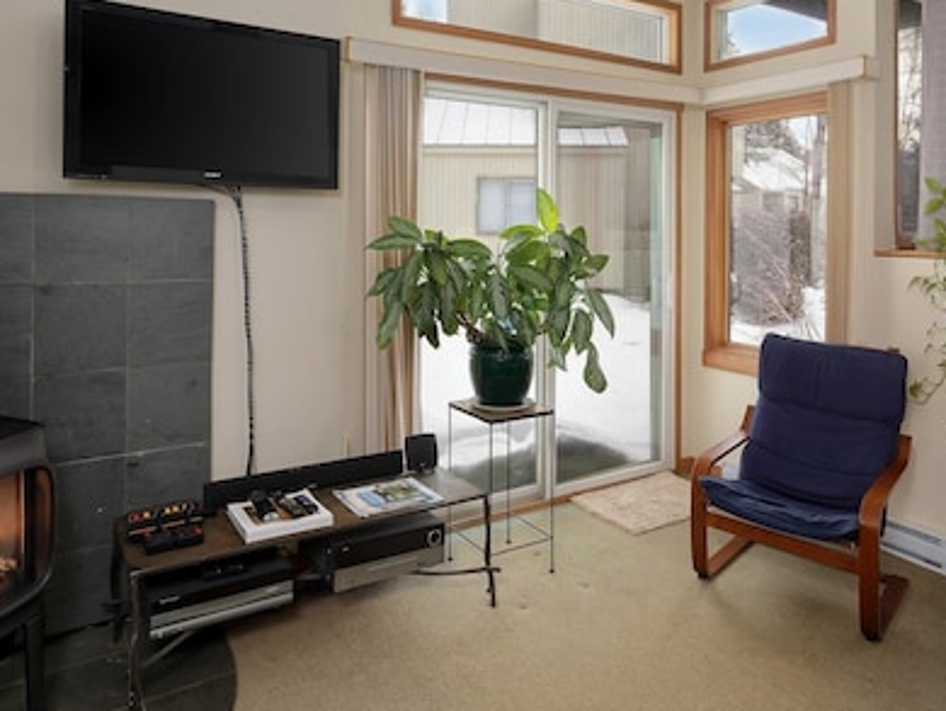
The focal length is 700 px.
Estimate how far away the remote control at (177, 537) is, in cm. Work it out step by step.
Edge pixels: (141, 542), (204, 529)
Actual size parallel to the image plane ≈ 21.3 cm
Apparent size = sqrt((204 - 141)^2 + (542 - 529)^2) = 64 px
Depth = focal length * actual size / apparent size = 700 * 21.3 / 64 = 233.0 cm
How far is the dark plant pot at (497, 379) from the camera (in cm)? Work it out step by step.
Edge pixels: (500, 345), (500, 408)
Actual size parallel to the image plane ≈ 28.0 cm
Apparent size = 408 - 345 = 63 px
Depth = focal length * actual size / apparent size = 700 * 28.0 / 63 = 311.1 cm
